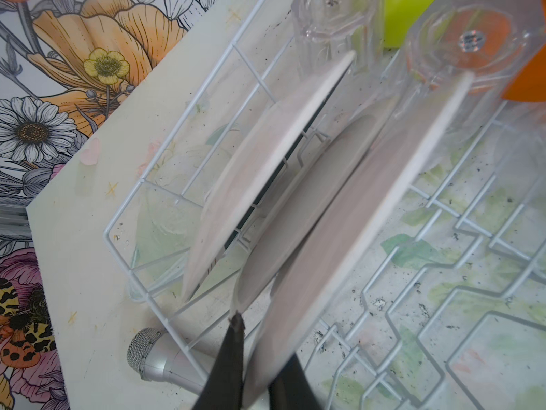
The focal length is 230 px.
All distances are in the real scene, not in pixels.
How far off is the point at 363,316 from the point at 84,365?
0.394 metres

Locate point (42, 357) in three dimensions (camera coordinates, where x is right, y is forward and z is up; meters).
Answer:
(-0.394, 0.372, -0.243)

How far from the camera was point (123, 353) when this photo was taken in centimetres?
31.0

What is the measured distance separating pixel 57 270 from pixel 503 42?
585 millimetres

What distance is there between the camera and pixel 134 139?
1.205ft

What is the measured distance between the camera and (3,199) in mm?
412

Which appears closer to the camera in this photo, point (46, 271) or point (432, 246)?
point (432, 246)

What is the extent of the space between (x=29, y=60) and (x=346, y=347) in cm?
52.7

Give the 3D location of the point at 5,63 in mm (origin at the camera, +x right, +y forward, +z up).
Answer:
(-366, 282, 180)

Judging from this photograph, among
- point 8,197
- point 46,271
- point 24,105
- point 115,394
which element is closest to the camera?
point 115,394

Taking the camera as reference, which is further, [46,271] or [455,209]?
[46,271]

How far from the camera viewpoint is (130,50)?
360 millimetres

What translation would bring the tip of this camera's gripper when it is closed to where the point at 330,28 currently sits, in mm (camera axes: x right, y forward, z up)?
(50, 76, 171)

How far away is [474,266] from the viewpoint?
8.70 inches

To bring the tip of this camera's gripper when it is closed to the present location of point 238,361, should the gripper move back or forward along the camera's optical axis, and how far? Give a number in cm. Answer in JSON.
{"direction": "back", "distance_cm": 2.5}

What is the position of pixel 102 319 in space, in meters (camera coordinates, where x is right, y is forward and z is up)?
(-0.253, 0.329, -0.158)

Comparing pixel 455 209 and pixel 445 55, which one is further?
pixel 455 209

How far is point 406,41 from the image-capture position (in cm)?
15.7

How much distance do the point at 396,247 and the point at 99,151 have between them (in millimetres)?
474

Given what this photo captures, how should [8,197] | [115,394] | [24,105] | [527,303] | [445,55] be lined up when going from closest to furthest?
[445,55] < [527,303] < [115,394] < [24,105] < [8,197]

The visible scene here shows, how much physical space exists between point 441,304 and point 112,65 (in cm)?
53.1

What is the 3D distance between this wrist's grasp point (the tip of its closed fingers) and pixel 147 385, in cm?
30.4

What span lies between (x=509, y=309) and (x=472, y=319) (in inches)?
1.09

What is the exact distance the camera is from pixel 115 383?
0.306 m

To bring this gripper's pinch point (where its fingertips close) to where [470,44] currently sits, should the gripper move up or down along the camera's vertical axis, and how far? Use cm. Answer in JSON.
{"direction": "up", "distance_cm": 13.7}

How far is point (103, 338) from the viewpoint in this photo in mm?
324

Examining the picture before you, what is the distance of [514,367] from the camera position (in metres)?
0.205
